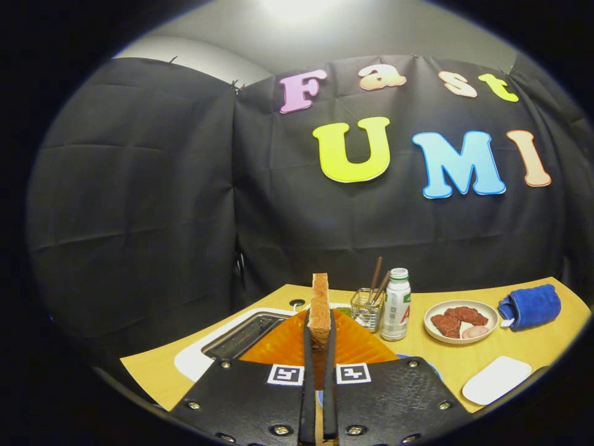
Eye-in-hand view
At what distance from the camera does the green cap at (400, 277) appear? about 32.8 centimetres
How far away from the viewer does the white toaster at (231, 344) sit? about 21.5 centimetres
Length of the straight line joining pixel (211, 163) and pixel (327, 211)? about 62.5 centimetres
